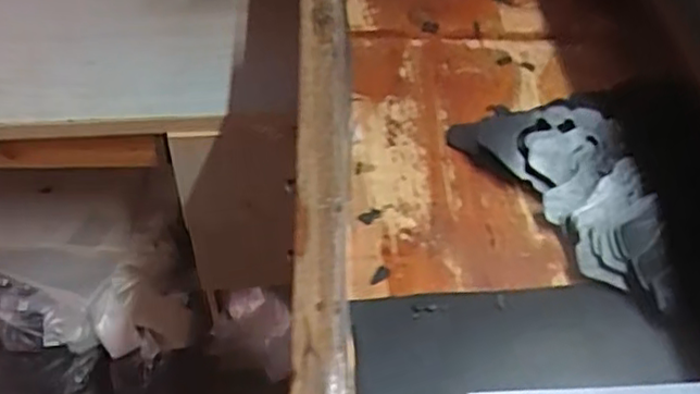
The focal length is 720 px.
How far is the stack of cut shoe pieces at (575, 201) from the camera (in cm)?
52.2
